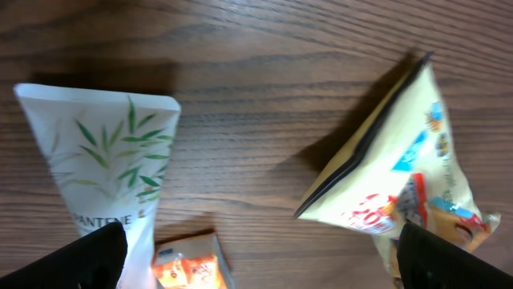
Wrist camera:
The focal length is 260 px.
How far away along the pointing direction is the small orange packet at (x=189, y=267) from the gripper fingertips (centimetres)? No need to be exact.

7 cm

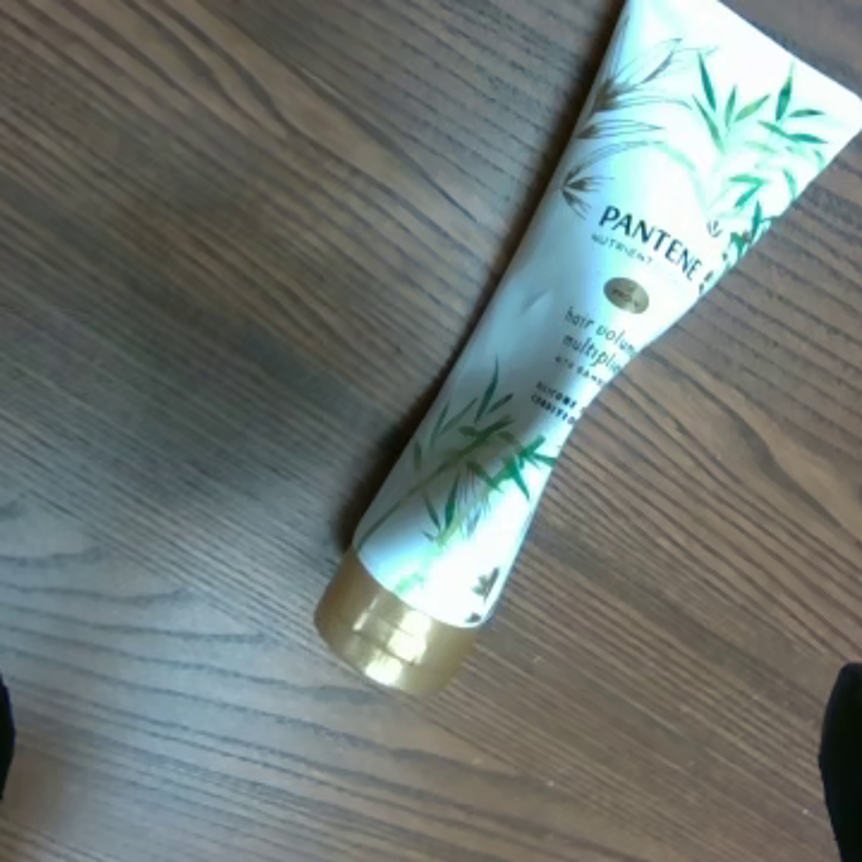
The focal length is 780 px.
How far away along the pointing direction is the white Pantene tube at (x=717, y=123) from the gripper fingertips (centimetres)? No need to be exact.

15 cm

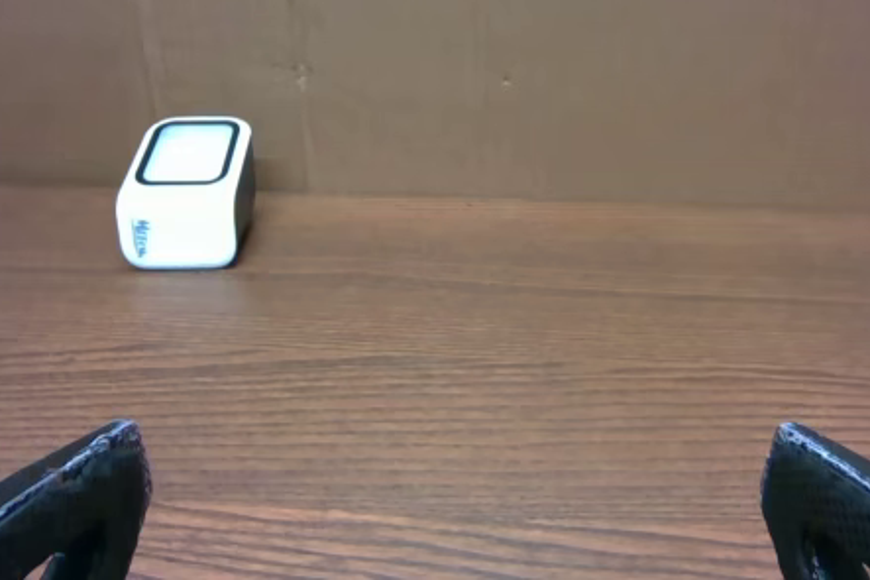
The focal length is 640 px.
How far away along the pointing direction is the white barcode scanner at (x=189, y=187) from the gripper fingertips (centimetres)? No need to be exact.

38 cm

